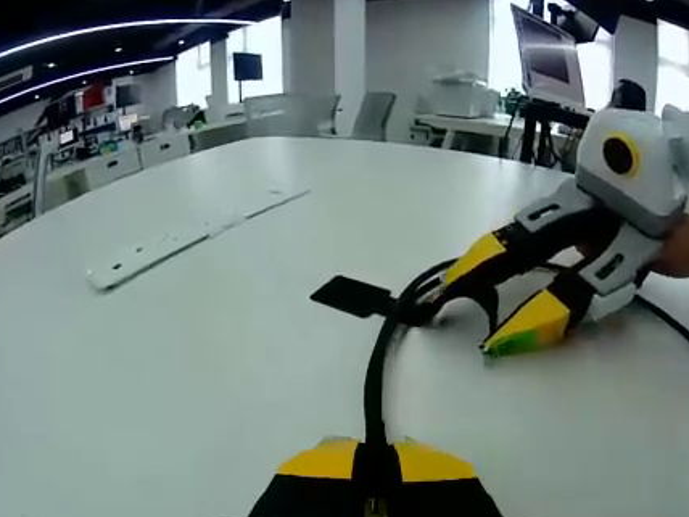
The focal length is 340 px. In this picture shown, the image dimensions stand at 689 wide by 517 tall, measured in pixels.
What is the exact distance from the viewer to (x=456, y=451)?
11.7 centimetres

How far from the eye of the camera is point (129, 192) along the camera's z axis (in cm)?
55.3

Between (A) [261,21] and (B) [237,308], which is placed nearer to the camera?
(B) [237,308]

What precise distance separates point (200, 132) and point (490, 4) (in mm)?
3790

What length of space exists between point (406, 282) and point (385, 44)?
4945 mm

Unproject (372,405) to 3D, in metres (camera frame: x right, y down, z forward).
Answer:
(0.012, 0.064, 0.139)

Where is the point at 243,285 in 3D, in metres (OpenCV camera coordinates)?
(-0.073, 0.019, 0.240)

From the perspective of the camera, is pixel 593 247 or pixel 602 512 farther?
pixel 593 247

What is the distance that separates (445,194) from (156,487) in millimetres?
422

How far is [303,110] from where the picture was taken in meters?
2.073

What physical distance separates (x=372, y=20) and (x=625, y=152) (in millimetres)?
5186

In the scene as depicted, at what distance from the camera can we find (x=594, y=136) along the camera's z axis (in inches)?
6.13

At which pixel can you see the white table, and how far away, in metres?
[118,368], 0.163 metres

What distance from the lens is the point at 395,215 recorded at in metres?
0.355

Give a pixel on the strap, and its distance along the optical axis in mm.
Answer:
[375,300], 218 mm

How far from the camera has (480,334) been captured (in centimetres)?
18.2

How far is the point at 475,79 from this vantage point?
1917 millimetres

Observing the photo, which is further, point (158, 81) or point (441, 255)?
point (158, 81)

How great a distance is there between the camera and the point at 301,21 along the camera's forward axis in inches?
137.74
